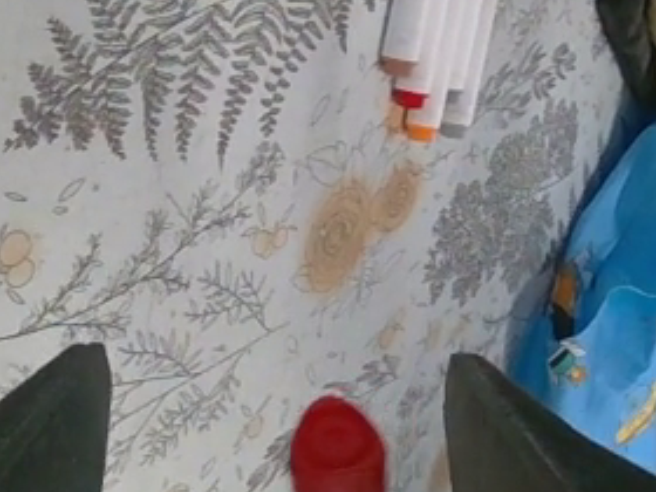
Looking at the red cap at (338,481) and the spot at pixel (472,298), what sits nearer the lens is the red cap at (338,481).
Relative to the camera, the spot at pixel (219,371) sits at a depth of 347 millimeters.
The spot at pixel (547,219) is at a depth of 560 millimeters.
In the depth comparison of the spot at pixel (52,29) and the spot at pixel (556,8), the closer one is the spot at pixel (52,29).
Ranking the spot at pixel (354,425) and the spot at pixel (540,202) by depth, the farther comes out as the spot at pixel (540,202).
